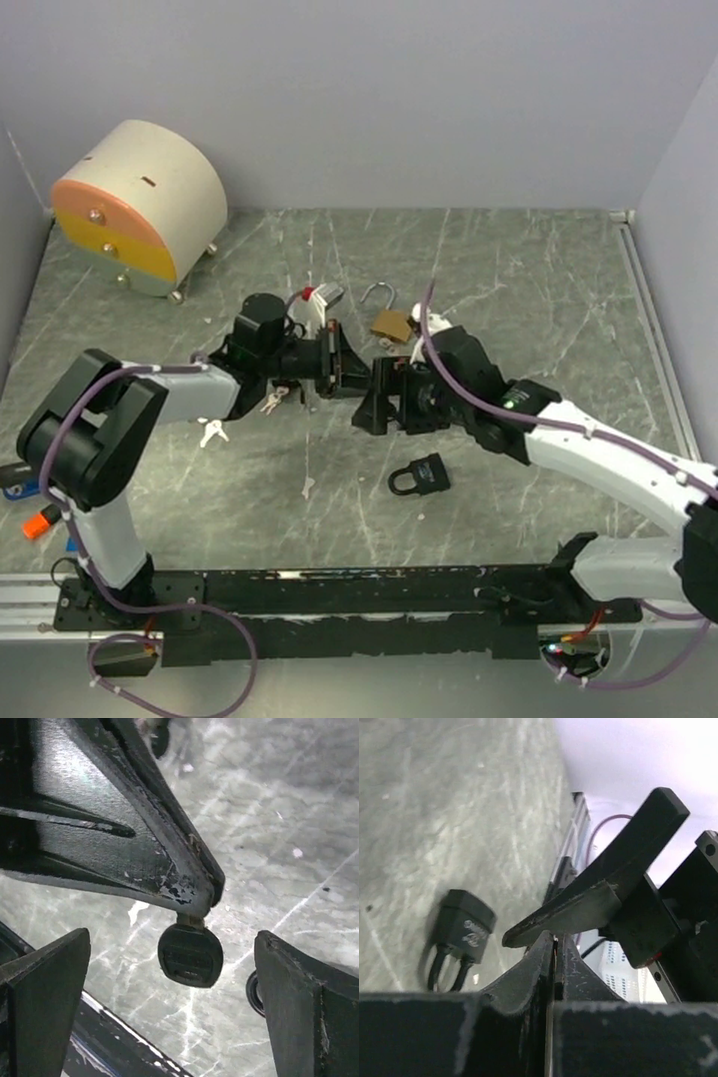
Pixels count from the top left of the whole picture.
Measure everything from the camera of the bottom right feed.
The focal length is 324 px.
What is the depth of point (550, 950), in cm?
11.5
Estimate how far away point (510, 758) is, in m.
0.394
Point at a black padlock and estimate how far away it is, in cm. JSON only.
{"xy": [459, 934], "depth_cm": 26.0}
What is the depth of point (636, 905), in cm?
20.2
